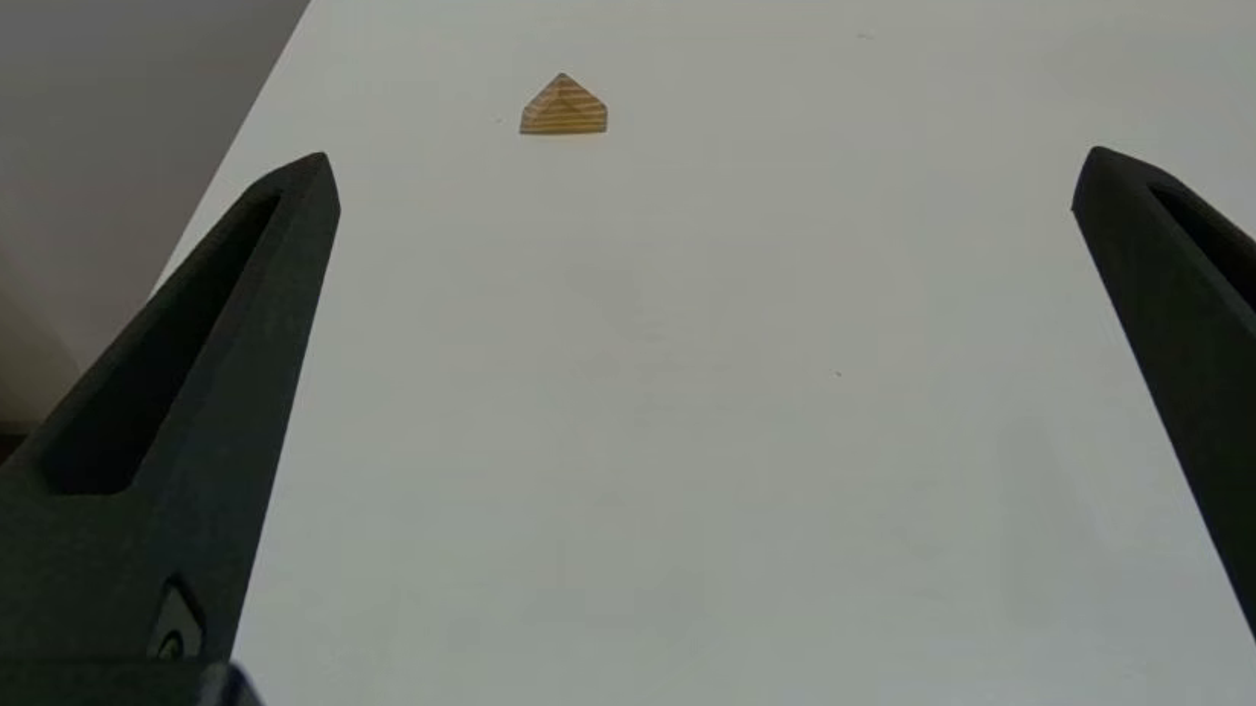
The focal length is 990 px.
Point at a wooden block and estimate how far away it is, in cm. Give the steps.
Pixel: (563, 113)
Endpoints: (528, 103), (602, 103)
Apparent span = 602 - 528 = 74 px
Physical span ≈ 4.3 cm
Depth = focal length × physical span / apparent span = 990 × 4.3 / 74 = 57.5 cm
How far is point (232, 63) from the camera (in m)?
0.809
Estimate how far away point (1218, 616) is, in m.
0.328
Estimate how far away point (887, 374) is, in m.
0.410
